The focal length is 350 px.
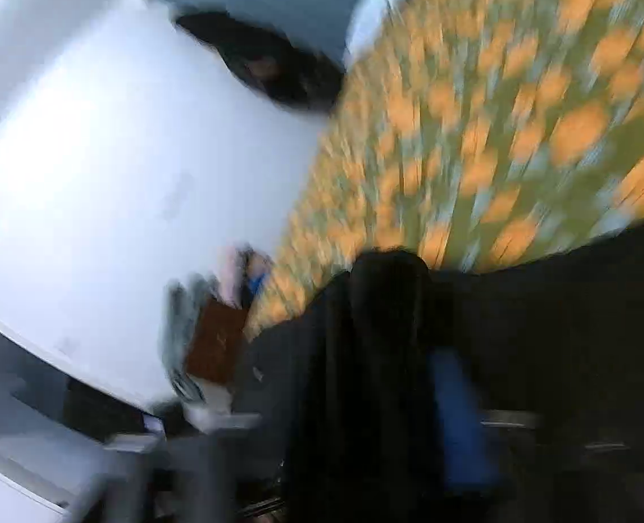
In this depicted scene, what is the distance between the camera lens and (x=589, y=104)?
0.178 m

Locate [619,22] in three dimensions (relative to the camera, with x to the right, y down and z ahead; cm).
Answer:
(23.3, -20.1, 15.6)

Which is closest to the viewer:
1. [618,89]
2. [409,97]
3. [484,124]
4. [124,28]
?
[618,89]

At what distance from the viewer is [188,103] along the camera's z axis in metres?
2.306

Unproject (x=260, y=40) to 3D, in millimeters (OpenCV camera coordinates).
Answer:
(-480, -1544, 2109)

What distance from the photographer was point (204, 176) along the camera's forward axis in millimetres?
2331

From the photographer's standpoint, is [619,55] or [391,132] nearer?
[619,55]

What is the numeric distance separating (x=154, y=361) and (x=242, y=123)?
179.3cm

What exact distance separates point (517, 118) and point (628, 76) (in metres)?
0.112

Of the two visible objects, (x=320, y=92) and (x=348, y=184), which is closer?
(x=348, y=184)

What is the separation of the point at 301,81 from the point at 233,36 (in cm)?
61.0

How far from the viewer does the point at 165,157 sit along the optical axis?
2.237 meters

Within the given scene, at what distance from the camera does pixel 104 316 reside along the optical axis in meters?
2.072

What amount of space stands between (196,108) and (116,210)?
0.932 metres

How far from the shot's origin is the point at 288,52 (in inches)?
88.08

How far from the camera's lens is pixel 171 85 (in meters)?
2.261

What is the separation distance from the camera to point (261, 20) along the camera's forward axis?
2.398 m

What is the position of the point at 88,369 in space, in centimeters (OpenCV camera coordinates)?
(-166.4, 73.3, 198.5)

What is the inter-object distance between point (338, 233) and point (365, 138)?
20.8 centimetres

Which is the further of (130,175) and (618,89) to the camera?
(130,175)

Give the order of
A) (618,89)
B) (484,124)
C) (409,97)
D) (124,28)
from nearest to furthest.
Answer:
(618,89) < (484,124) < (409,97) < (124,28)

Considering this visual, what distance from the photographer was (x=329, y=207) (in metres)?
0.630

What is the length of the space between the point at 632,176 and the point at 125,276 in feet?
8.236
